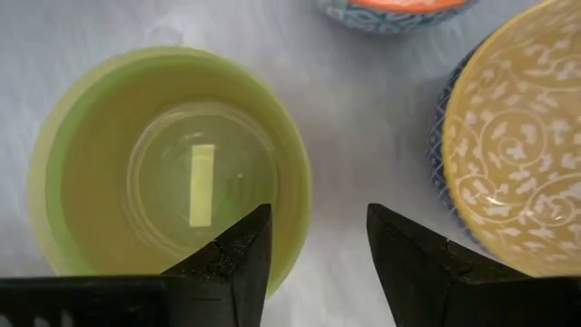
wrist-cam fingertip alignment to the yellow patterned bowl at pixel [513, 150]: 11.2 cm right; 0.8 cm up
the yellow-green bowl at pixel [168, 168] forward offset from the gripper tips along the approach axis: 5.5 cm
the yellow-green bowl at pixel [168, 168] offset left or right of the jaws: 7.9 cm left
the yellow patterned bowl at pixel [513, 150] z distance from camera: 16.2 cm
